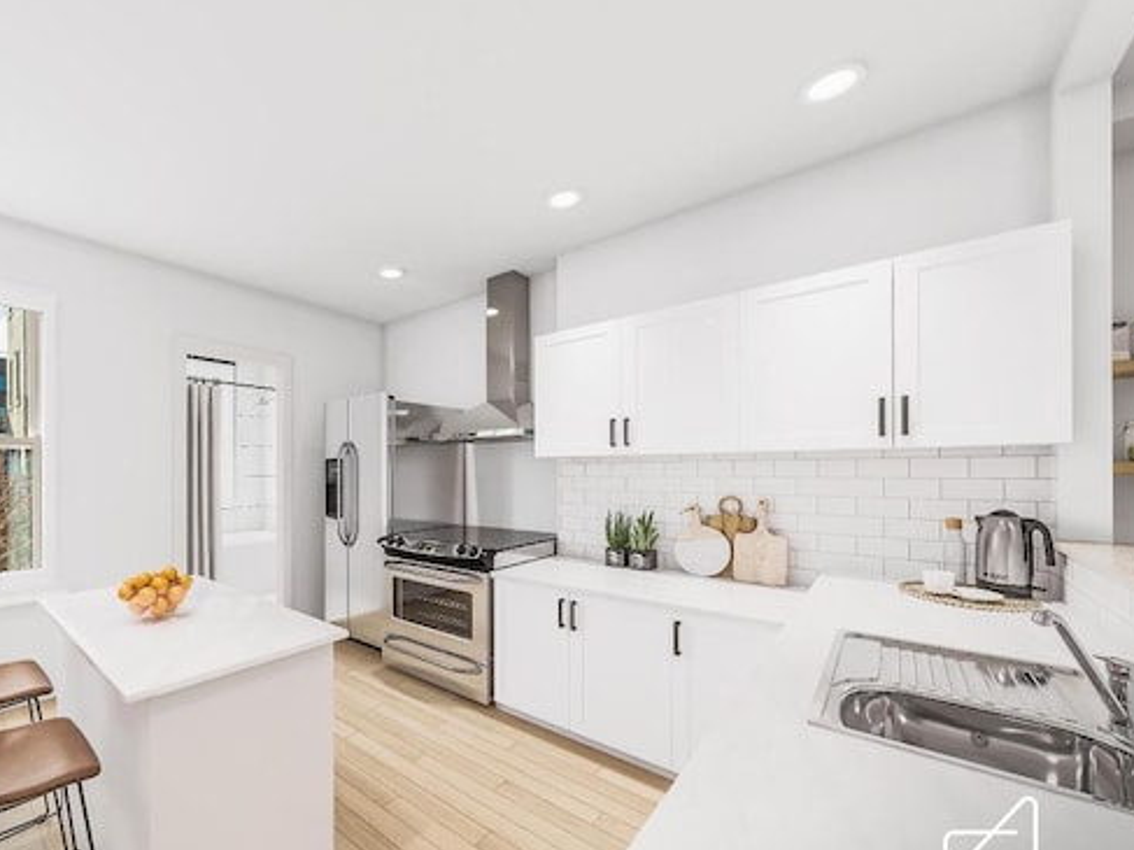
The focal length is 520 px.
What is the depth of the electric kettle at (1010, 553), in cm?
185.0
